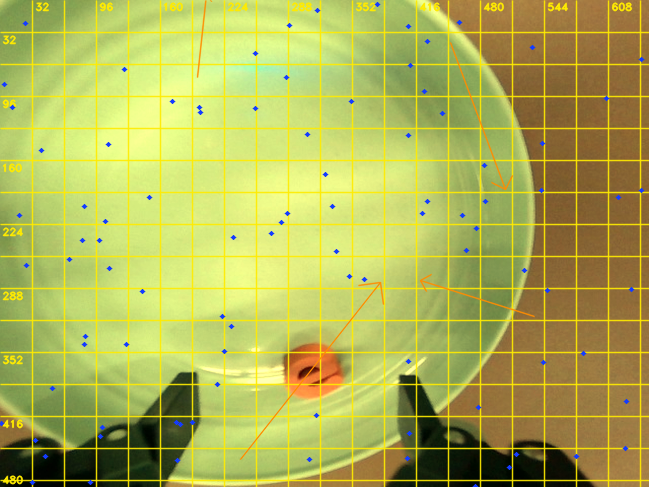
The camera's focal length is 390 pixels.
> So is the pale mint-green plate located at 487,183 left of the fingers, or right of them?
right
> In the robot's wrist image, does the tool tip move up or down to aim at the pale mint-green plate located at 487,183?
up
